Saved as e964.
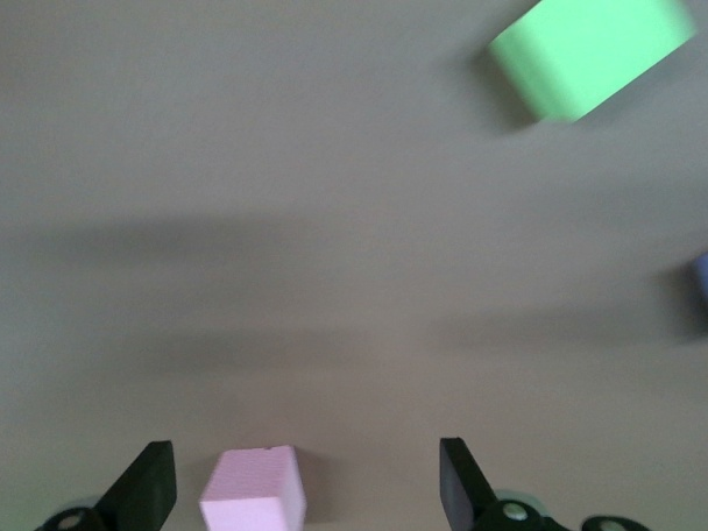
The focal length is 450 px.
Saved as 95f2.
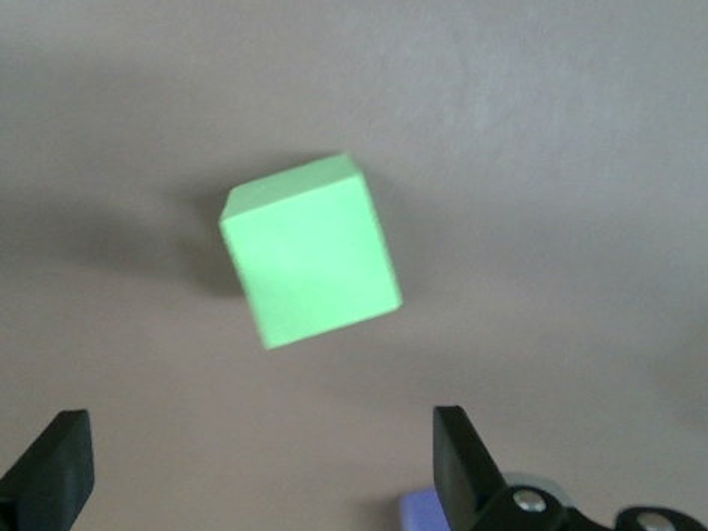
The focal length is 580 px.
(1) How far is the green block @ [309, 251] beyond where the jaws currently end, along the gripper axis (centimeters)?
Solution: I'd say 7.1 cm.
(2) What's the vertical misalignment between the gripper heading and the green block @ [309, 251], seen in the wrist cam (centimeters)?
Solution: It's 3.3 cm up.
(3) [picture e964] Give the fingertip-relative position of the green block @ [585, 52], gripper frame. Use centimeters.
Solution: The fingertips need to go 13.6 cm right, 16.6 cm up and 7.8 cm forward.
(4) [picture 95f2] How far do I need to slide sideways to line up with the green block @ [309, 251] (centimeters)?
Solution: Roughly 1.4 cm right for the green block @ [309, 251].
